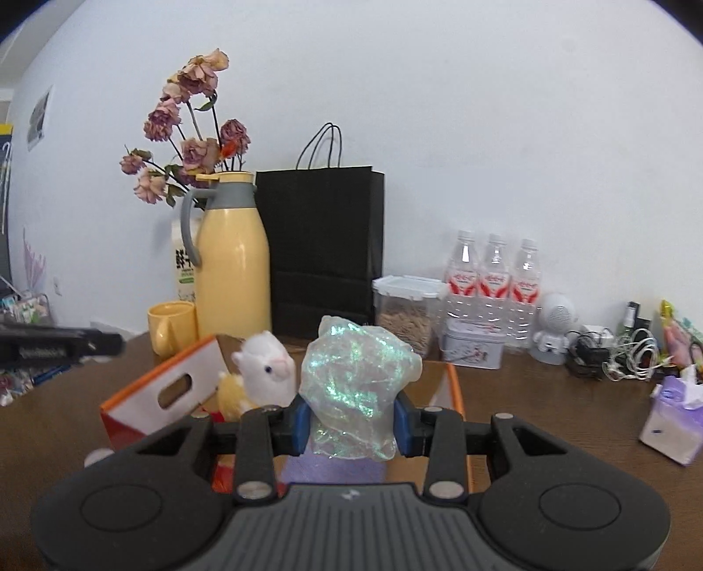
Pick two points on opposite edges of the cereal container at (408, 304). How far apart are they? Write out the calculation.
Actual size ≈ 11.7 cm
Edges: (374, 301), (439, 320)
Apparent size = √((439 − 374)² + (320 − 301)²) = 68 px
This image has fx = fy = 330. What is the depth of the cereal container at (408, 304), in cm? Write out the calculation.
Distance = focal length × actual size / apparent size = 330 × 11.7 / 68 = 56.8 cm
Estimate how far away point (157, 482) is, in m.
0.05
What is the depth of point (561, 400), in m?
0.42
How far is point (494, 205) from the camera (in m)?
0.57
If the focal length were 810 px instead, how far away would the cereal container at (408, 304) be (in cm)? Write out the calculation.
Distance = focal length × actual size / apparent size = 810 × 11.7 / 68 = 139.4 cm
